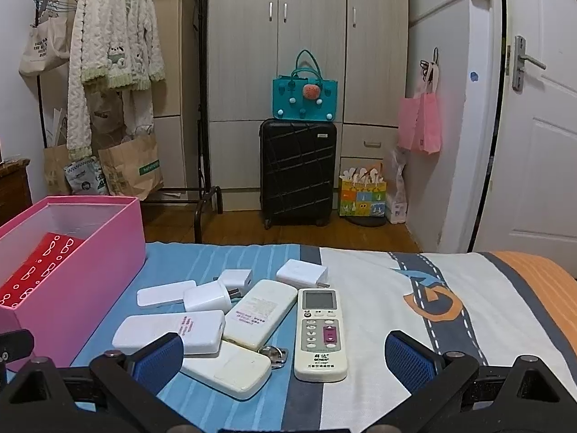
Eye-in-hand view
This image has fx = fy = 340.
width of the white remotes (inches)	1.8
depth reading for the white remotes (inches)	13.7
